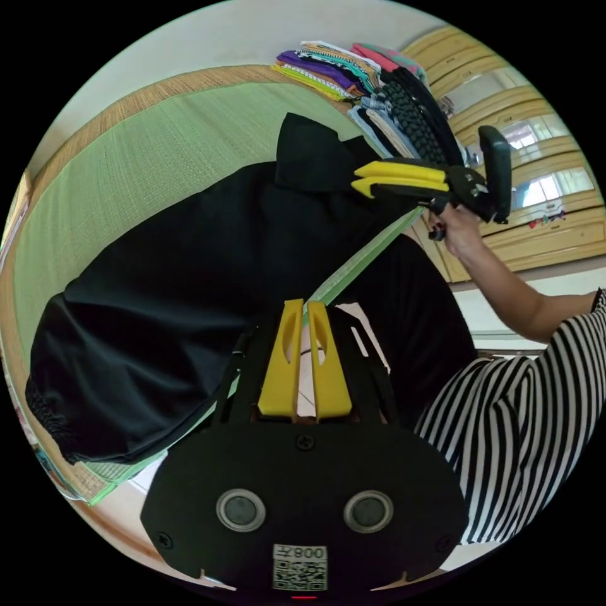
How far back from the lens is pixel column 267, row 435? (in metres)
0.048 m
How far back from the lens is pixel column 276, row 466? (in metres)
0.040 m
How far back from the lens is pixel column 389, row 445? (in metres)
0.044 m
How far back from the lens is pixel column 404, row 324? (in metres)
0.270 m
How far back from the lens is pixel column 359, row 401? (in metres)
0.064 m
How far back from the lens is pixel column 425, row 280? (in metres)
0.263 m
